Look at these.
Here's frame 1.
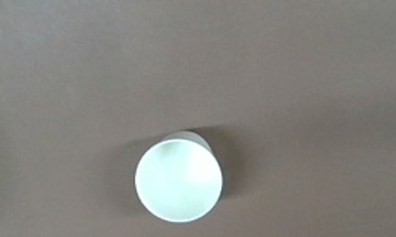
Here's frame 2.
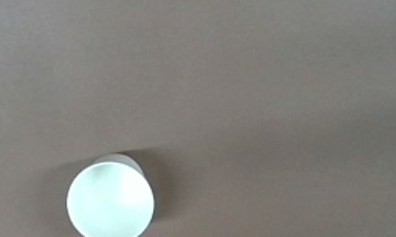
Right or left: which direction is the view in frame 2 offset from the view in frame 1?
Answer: right
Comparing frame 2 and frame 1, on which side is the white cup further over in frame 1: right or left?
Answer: right
